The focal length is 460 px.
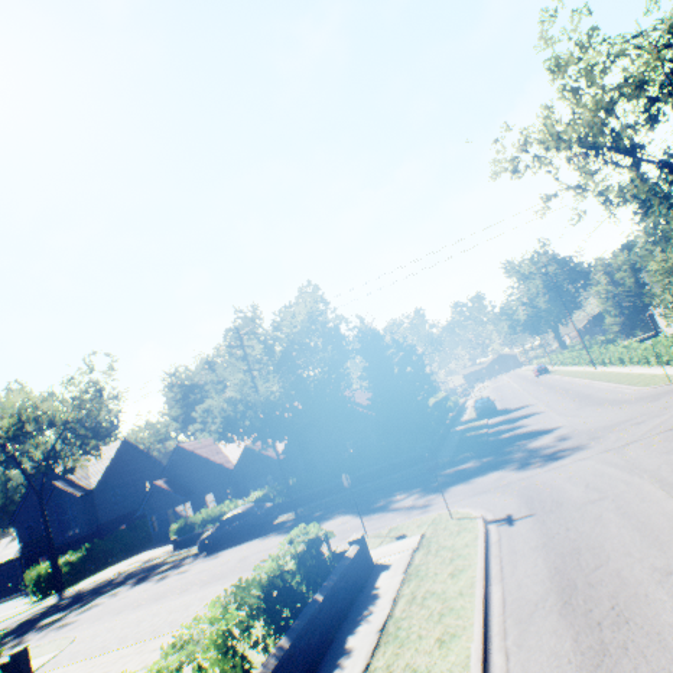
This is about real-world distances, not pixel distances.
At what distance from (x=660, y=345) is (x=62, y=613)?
3803 centimetres

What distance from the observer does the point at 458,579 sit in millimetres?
10431

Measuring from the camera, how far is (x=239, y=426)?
32207mm

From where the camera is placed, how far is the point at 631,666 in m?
6.03

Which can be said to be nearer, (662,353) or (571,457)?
(571,457)

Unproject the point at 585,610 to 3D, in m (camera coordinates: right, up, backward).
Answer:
(4.06, -4.39, -7.60)

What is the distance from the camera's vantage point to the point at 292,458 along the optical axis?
42544 millimetres

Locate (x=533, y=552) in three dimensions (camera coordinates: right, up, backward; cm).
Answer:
(445, -479, -1048)

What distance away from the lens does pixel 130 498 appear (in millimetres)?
52852

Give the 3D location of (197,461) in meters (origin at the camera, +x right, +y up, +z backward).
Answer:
(-12.95, -11.61, -45.59)

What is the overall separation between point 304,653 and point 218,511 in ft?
85.1

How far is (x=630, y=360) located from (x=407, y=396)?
18333mm

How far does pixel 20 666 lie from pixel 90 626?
4.41m

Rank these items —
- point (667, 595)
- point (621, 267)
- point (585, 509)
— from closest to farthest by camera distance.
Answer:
point (667, 595), point (585, 509), point (621, 267)

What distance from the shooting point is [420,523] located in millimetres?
15982

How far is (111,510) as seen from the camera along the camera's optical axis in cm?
5021

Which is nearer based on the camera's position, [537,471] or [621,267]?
[537,471]

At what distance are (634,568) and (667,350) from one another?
24834 mm

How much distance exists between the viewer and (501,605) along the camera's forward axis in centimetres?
885

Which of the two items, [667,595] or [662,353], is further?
[662,353]

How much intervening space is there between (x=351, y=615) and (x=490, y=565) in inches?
132

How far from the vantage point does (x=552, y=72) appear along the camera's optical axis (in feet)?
83.2

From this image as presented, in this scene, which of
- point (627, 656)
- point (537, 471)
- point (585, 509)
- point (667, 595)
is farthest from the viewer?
point (537, 471)
